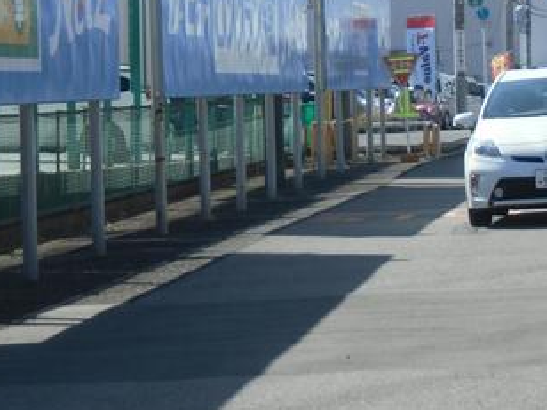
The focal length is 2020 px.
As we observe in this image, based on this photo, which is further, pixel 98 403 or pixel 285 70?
pixel 285 70

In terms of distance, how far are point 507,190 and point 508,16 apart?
4808 cm

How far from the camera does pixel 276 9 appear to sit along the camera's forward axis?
93.8ft

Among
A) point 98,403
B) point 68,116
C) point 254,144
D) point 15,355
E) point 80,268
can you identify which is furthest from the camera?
point 254,144

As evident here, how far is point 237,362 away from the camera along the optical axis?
11.0m

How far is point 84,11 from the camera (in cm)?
1754

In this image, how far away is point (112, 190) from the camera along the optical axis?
23.4m

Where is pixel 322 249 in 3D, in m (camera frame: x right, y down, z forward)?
(0.45, 0.41, 18.49)

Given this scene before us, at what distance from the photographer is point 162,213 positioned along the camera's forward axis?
69.1 ft

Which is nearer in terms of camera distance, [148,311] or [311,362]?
[311,362]

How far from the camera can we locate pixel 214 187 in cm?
2990

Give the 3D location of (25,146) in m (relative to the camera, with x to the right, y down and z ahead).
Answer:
(-2.01, -0.48, 16.41)

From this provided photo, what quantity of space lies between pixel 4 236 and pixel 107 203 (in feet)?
13.3

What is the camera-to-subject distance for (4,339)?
1268 cm

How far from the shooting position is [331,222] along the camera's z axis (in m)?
22.2

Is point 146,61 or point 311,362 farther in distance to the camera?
point 146,61

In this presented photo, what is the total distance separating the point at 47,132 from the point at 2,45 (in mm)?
6724

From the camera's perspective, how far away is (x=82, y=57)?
17.5m

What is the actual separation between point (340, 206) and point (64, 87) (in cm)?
903

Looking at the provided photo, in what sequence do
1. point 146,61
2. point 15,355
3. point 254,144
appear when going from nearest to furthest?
1. point 15,355
2. point 146,61
3. point 254,144

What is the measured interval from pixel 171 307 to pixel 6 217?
5.41 m

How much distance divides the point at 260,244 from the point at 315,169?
53.5ft

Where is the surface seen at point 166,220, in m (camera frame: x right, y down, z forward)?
(-1.13, 0.17, 21.27)
